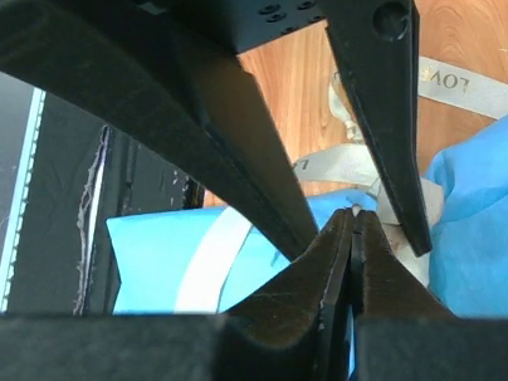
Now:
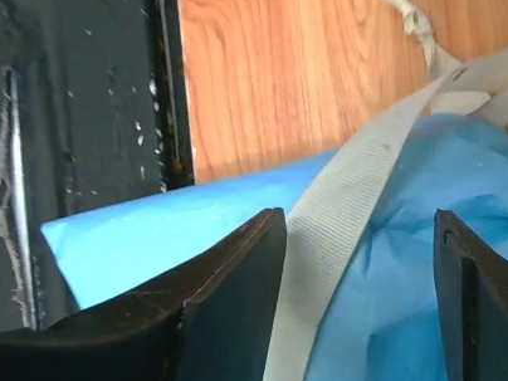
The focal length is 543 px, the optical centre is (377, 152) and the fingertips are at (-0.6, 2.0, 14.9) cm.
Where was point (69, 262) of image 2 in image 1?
[117, 241]
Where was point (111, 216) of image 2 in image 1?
[146, 218]
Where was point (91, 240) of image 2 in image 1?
[132, 230]
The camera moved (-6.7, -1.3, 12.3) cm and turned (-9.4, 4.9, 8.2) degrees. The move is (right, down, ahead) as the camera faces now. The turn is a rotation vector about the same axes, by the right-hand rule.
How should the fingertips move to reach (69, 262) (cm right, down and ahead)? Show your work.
Match in image 1: (117, 241)
Lens distortion: small
With the camera's turn undone = (117, 241) rotated by (9.4, -4.9, -8.2) degrees = (73, 194)
Shift in y = 194 - 262 = -68 px
Pixels from centre = 194 - 152 = 42 px
Depth = (focal length · move down - pixels from centre · move ahead) / shift = (543 · (-1.3) - 42 · 12.3) / (-68) = (-705.9 - 516.6) / (-68) = -1222.5 / (-68) = 18.0 cm
Right of the camera ≈ -10.4 cm
Down from the camera ≈ 3.7 cm
Offset = (right, down, depth) - fingertips = (-10.4, 3.7, 18.0) - (-0.6, 2.0, 14.9) = (-9.8, 1.7, 3.1) cm
Between the fingers? no
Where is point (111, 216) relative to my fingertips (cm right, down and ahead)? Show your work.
Match in image 1: (146, 218)
Lens distortion: small
With the camera's turn undone = (146, 218) rotated by (9.4, -4.9, -8.2) degrees = (98, 166)
Shift in y = 166 - 216 = -50 px
Pixels from centre = 166 - 152 = 14 px
Depth = (focal length · move down - pixels from centre · move ahead) / shift = (543 · (-1.3) - 14 · 12.3) / (-50) = (-705.9 - 172.2) / (-50) = -878.1 / (-50) = 17.6 cm
Right of the camera = (x - centre x) · depth / focal length = (111 - 377) · 17.6 / 543 = -8.6 cm
Down from the camera = (y - centre y) · depth / focal length = (216 - 152) · 17.6 / 543 = 2.1 cm
Offset = (right, down, depth) - fingertips = (-8.6, 2.1, 17.6) - (-0.6, 2.0, 14.9) = (-8.0, 0.1, 2.7) cm
Between the fingers? no
